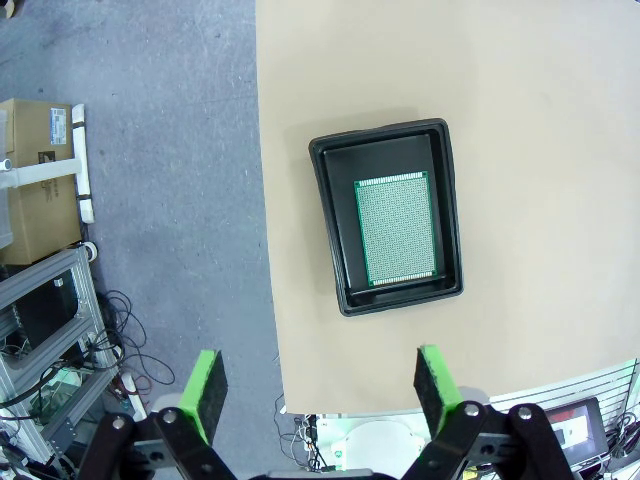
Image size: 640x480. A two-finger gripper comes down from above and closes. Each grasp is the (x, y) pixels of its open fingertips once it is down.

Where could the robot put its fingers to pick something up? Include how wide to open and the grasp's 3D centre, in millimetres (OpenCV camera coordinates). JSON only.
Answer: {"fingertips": [[429, 211], [458, 205]], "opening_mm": 35, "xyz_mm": [134, -39, 372]}

